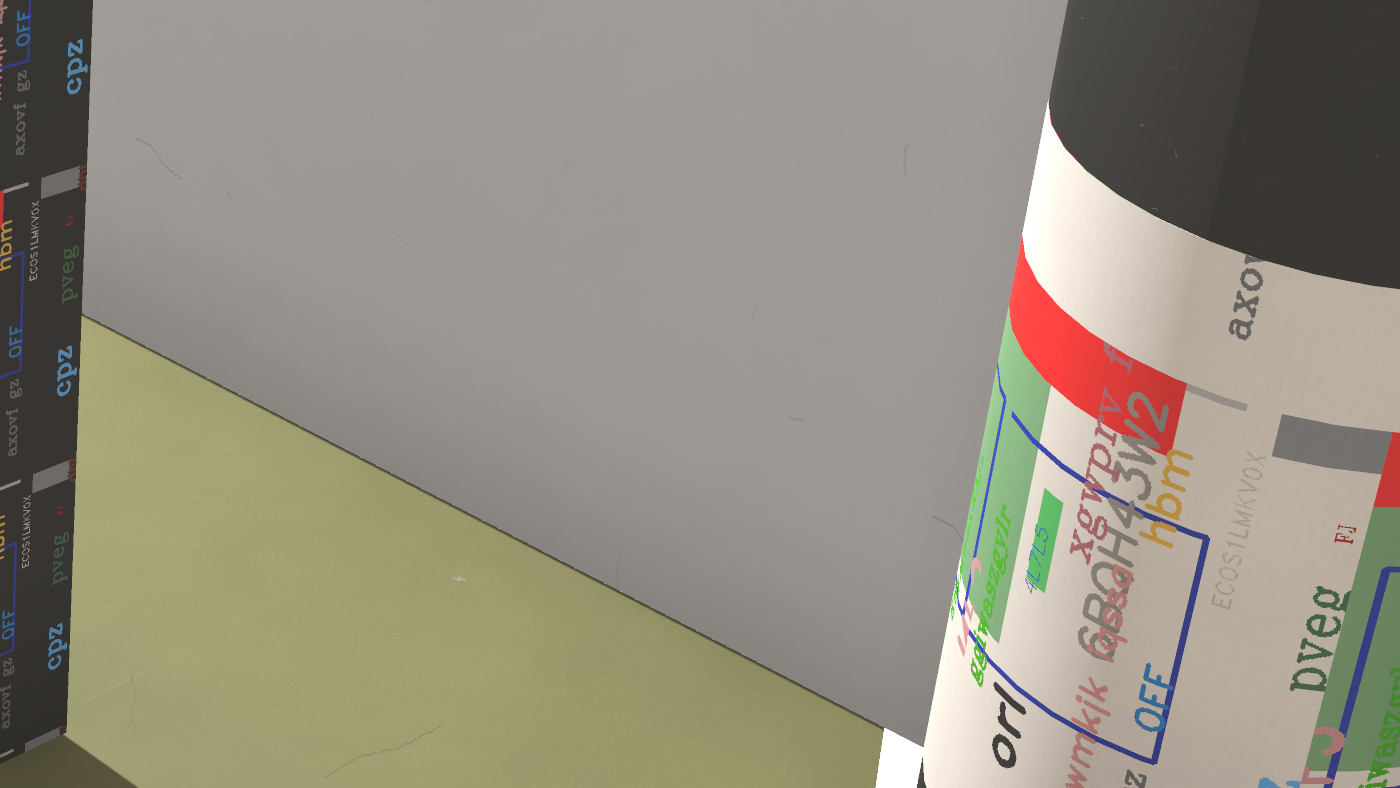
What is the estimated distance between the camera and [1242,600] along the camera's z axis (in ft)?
1.48

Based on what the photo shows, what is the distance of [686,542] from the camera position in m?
0.61

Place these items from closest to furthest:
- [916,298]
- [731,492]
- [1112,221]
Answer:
[1112,221] → [916,298] → [731,492]

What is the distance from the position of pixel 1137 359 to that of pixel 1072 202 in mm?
24

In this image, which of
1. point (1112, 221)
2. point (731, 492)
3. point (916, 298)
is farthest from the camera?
point (731, 492)

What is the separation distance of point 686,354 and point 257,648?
0.10 m

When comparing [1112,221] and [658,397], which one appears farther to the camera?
[658,397]

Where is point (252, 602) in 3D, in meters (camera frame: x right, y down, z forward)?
(-0.084, 0.039, 0.608)

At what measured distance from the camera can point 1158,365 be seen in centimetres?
44.2

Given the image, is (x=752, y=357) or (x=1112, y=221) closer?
(x=1112, y=221)

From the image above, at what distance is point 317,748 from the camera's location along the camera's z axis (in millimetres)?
570

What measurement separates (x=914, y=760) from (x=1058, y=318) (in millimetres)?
154

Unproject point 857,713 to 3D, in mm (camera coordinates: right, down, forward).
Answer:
(29, 59, 599)

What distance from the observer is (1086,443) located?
17.93 inches

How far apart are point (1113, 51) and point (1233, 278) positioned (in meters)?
0.04

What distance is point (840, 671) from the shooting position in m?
0.60

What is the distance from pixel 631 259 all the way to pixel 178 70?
0.12 meters

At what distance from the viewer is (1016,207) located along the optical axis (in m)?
0.54

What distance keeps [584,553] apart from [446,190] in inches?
2.98

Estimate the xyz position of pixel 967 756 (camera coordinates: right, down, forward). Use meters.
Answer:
(0.041, 0.056, 0.494)

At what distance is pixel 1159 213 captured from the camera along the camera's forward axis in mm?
435

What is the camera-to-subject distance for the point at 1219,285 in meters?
0.43
